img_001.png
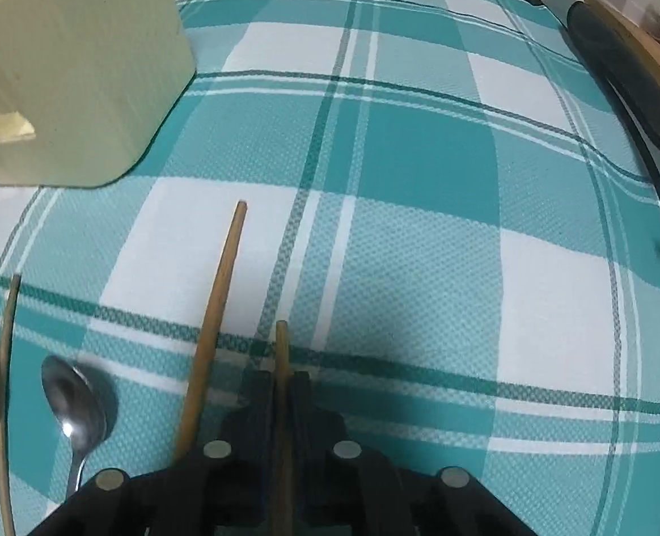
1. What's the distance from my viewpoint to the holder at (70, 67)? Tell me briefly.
Maybe 10.0 centimetres.
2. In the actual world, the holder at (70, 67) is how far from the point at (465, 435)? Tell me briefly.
Looks like 22.3 centimetres.
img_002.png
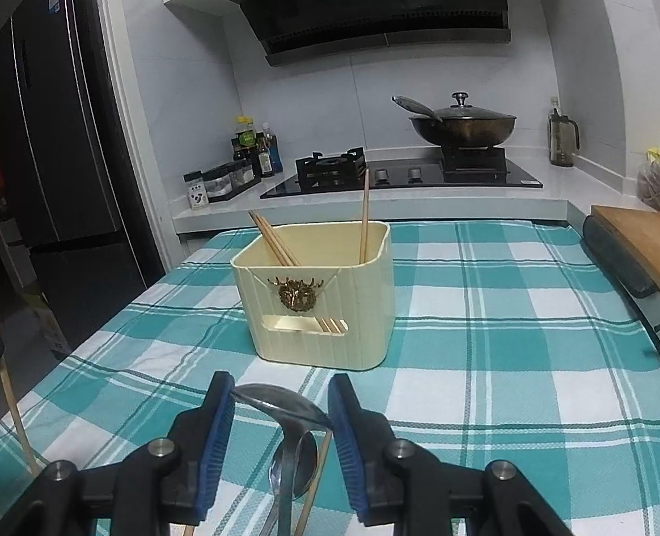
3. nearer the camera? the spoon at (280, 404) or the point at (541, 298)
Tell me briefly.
The spoon at (280, 404) is closer to the camera.
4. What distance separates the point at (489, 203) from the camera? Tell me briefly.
Close to 68.9 centimetres.
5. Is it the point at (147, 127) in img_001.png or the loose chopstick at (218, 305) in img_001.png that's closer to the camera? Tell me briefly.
That's the loose chopstick at (218, 305) in img_001.png.
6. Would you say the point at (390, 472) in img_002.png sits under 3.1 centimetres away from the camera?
no
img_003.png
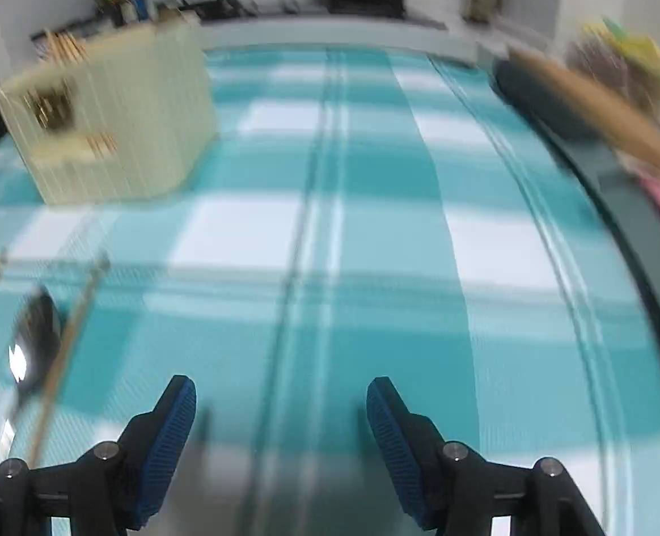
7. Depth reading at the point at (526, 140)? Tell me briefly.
Estimated at 34.3 centimetres.
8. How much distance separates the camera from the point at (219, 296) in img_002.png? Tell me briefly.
56.7 centimetres or so.
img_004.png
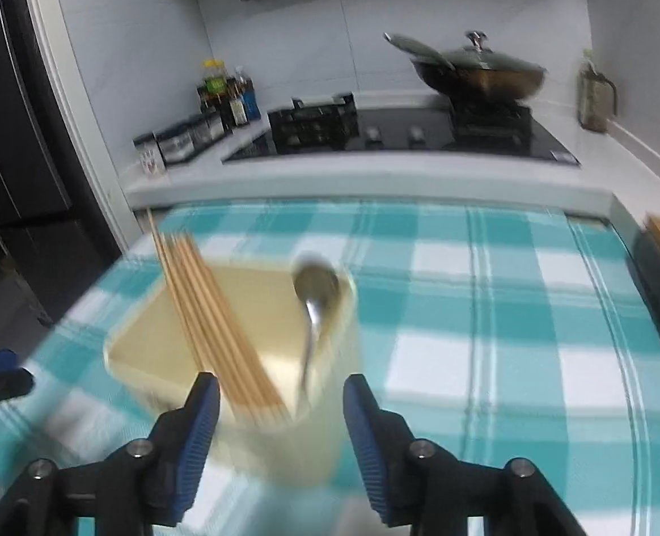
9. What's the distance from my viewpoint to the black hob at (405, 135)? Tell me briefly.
68.5 centimetres from the camera.
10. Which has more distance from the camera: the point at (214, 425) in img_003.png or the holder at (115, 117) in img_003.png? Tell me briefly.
The holder at (115, 117) in img_003.png is further.
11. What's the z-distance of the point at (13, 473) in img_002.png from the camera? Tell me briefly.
Maybe 21.9 centimetres.
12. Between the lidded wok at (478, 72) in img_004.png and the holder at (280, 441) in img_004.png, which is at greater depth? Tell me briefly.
Looks like the lidded wok.
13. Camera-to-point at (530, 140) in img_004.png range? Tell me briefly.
Roughly 61.7 centimetres from the viewpoint.
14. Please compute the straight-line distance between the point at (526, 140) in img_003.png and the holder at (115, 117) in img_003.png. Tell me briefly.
Close to 40.6 centimetres.
